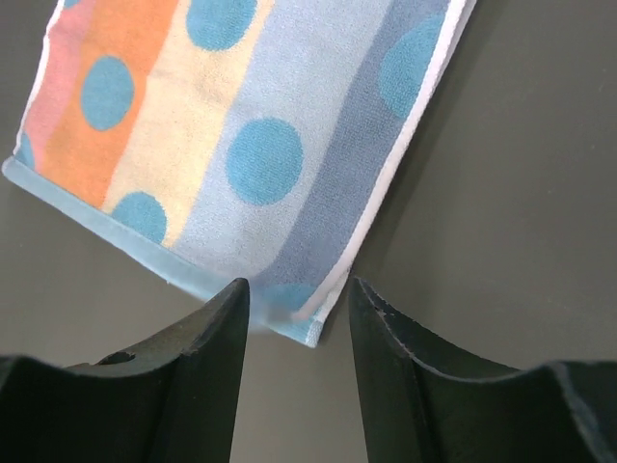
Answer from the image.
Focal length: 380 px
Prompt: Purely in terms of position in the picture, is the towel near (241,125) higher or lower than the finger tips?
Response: Higher.

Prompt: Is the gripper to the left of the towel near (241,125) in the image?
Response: No.

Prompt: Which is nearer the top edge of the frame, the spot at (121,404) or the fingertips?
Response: The fingertips.

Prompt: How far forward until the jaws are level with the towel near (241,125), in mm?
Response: 99 mm.

